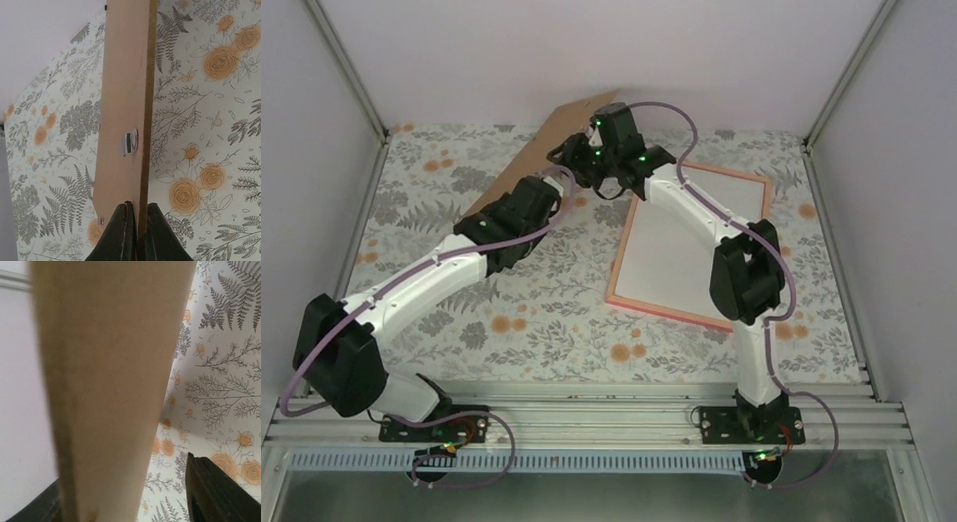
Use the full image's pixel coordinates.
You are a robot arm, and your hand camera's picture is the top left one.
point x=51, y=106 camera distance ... 48 cm
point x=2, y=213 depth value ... 51 cm
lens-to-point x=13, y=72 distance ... 52 cm
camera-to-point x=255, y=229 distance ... 23 cm
